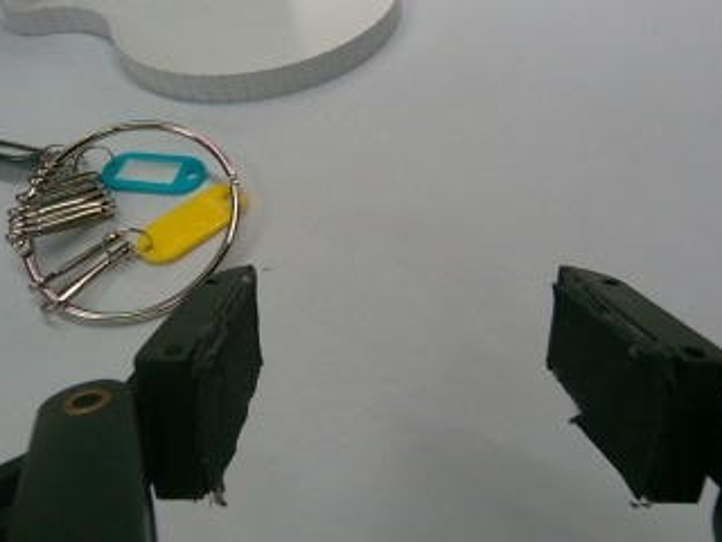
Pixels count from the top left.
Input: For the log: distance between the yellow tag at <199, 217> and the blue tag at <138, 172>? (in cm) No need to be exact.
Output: Roughly 5 cm in a straight line.
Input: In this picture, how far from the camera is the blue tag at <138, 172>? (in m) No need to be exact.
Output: Roughly 0.22 m.
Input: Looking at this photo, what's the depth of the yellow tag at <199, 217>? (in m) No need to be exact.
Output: Estimated at 0.20 m.
